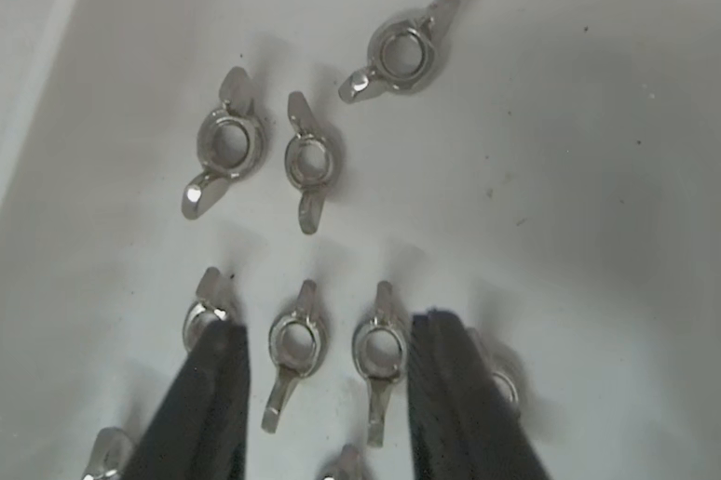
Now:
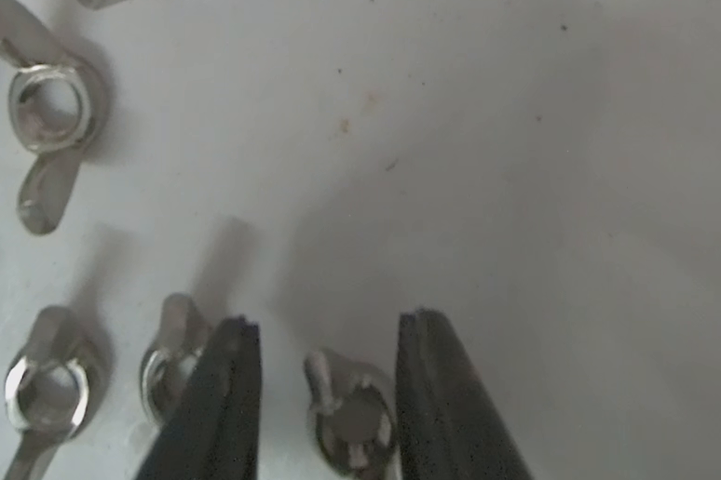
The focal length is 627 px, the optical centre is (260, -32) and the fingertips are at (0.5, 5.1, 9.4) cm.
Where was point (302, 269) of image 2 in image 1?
[458, 283]
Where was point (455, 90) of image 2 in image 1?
[552, 174]
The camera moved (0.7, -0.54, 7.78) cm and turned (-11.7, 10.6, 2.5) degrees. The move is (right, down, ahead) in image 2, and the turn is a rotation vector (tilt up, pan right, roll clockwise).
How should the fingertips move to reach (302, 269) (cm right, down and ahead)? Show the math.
In image 1: (458, 283)
Lens distortion: small, but non-square pixels can throw off triangulation
Depth ≈ 10.3 cm
Right of the camera ≈ 0.7 cm
Down from the camera ≈ 4.6 cm
Offset = (right, down, depth) - fingertips = (0.7, 4.6, 10.3) - (0.5, 5.1, 9.4) = (0.2, -0.5, 0.9) cm
Would closing now pinch that exact spot? maybe
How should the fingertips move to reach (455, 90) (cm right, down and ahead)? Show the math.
In image 1: (552, 174)
Lens distortion: small, but non-square pixels can throw off triangulation
Depth ≈ 10.3 cm
Right of the camera = (x - centre x) × depth / focal length = (455 - 260) × 10.3 / 627 = 3.2 cm
Down from the camera = (y - centre y) × depth / focal length = (90 - (-32)) × 10.3 / 627 = 2.0 cm
Offset = (right, down, depth) - fingertips = (3.2, 2.0, 10.3) - (0.5, 5.1, 9.4) = (2.7, -3.1, 0.9) cm
Would closing now pinch that exact spot? no
